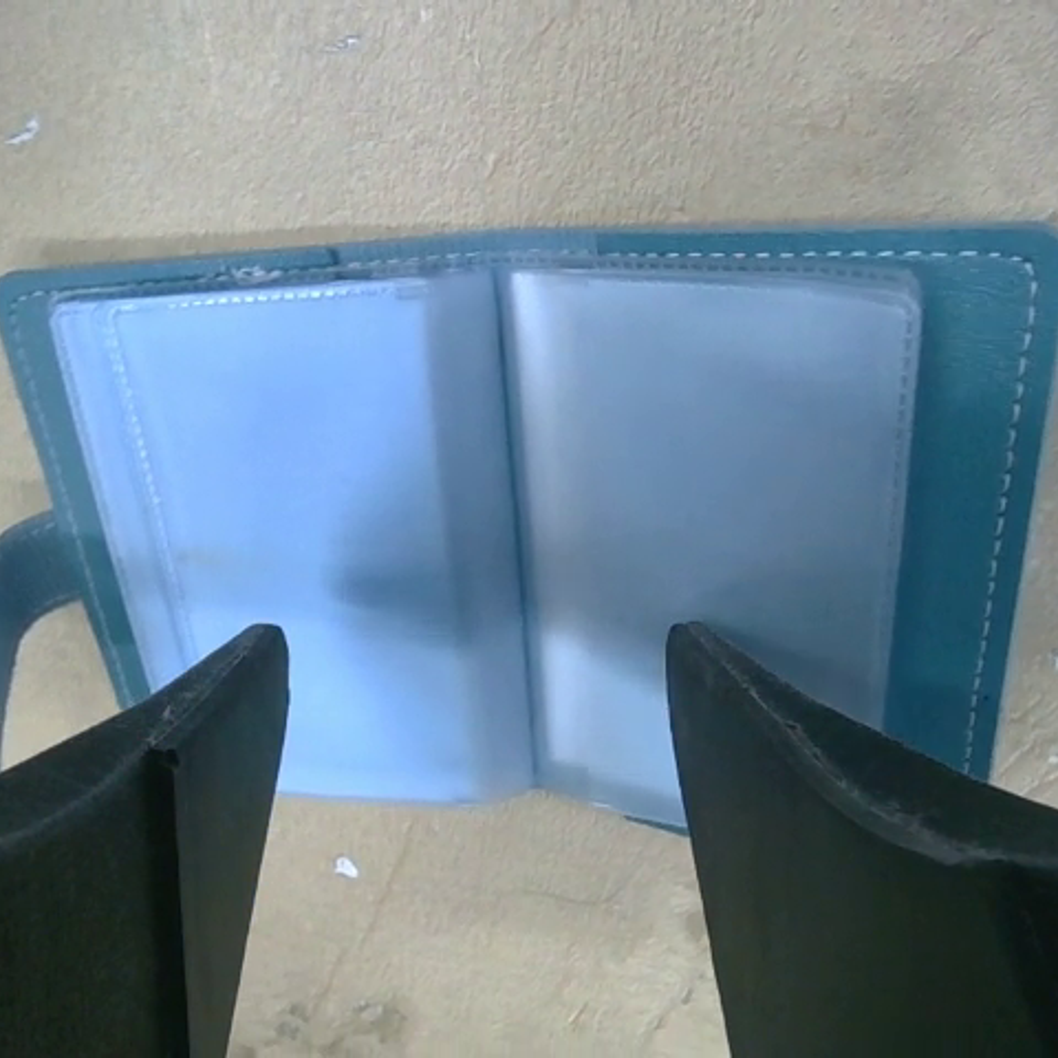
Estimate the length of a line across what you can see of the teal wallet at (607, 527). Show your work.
Real span ≈ 17.5 cm
Edges: (3, 535), (1026, 523)
Span in pixels = √((1026 - 3)² + (535 - 523)²) = 1023 px
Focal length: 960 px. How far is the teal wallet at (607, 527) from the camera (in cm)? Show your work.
Depth = focal length · real span / span in pixels = 960 · 17.5 / 1023 = 16.4 cm
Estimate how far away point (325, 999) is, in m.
0.226
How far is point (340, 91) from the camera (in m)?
0.141
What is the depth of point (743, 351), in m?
0.142
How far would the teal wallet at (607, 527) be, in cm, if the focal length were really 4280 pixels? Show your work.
Depth = focal length · real span / span in pixels = 4280 · 17.5 / 1023 = 73.2 cm
